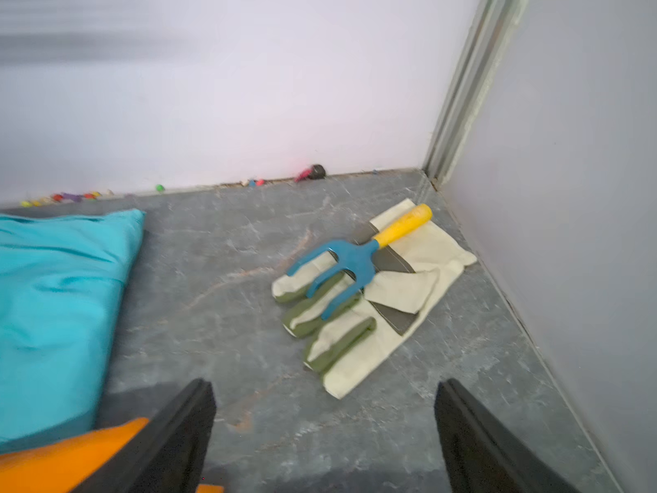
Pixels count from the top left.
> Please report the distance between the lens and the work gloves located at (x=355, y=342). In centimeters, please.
28.5 centimeters or so.
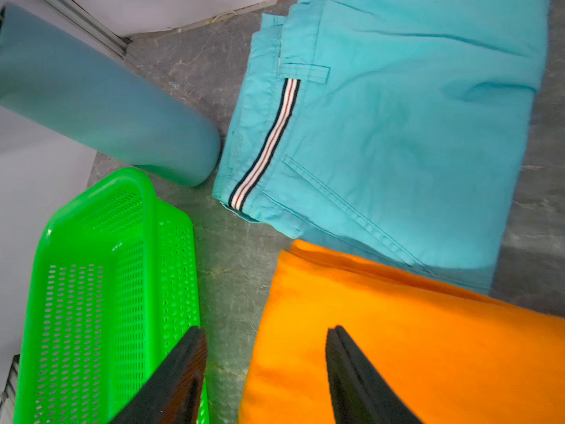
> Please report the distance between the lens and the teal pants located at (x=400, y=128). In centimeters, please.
19.7 centimeters or so.
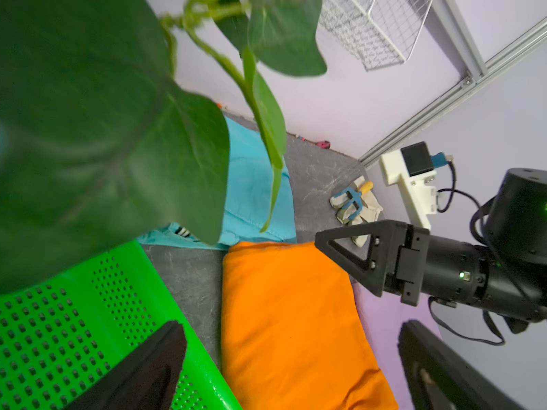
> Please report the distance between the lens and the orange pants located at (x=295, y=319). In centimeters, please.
34.8 centimeters or so.
